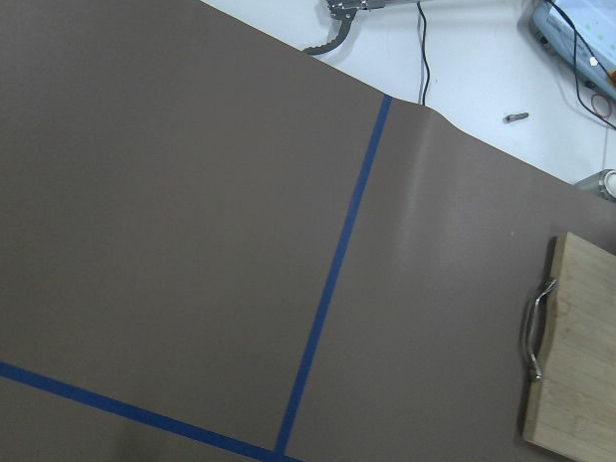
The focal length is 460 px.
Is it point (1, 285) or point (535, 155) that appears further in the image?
point (535, 155)

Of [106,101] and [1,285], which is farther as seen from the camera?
[106,101]

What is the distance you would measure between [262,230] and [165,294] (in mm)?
106

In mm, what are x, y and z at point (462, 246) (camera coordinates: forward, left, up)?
(489, -162, -16)

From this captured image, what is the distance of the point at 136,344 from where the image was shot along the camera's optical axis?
391 millimetres

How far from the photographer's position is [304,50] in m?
0.578

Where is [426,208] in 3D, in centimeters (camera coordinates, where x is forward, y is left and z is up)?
(49.2, -12.5, 2.4)

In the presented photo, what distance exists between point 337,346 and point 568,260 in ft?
0.928

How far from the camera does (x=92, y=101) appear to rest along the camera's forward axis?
44.1cm

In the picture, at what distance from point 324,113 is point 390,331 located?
0.236 meters

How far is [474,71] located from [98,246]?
0.587 meters

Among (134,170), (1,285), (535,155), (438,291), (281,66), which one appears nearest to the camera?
(1,285)

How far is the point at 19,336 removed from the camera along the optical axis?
1.223 feet

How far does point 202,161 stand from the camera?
0.449 metres

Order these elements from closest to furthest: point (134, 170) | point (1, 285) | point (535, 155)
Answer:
1. point (1, 285)
2. point (134, 170)
3. point (535, 155)

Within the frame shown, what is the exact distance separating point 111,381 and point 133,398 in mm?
23

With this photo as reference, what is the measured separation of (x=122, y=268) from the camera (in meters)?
0.406

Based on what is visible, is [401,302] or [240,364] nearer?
[240,364]

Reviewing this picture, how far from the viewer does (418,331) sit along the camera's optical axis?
45.2 centimetres

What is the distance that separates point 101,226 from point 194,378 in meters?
0.158

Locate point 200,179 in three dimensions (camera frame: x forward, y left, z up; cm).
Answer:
(44.4, 10.3, 4.9)

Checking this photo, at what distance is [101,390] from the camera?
1.232ft

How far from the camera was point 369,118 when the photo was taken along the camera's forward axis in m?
0.507
